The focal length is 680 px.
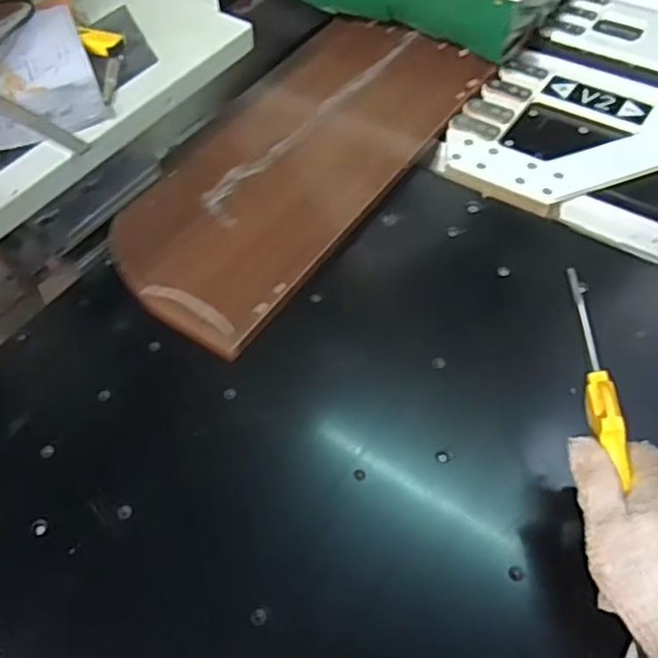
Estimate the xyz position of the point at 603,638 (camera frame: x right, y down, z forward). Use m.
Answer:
(0.200, 0.228, 0.526)

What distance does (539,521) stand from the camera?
0.590 m

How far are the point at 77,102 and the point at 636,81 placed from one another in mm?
736

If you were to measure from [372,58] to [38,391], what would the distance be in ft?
2.100

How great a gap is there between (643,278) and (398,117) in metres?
0.377

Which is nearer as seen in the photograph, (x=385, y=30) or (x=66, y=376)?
(x=66, y=376)

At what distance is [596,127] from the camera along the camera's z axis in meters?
0.893

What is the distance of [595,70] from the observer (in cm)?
98.8

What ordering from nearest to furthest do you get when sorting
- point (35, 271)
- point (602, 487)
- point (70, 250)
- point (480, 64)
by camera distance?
point (602, 487) → point (70, 250) → point (35, 271) → point (480, 64)

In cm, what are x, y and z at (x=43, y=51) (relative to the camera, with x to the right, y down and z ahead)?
(-31.6, -30.6, 72.6)

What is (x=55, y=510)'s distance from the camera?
563mm

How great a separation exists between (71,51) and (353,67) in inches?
15.43

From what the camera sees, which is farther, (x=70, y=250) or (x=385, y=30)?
(x=385, y=30)

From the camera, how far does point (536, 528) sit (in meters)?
0.588

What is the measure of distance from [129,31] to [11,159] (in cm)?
25.2

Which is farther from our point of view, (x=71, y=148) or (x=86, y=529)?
(x=71, y=148)

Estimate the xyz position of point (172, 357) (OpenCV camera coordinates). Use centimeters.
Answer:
(-15.3, 2.8, 65.3)

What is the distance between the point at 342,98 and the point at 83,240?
40.6 cm

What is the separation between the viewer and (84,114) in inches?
26.42

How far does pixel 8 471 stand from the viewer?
1.913 feet

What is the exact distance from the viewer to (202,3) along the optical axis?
2.699 feet

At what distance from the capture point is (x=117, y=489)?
0.575m

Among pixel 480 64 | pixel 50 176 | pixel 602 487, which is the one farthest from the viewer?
pixel 480 64
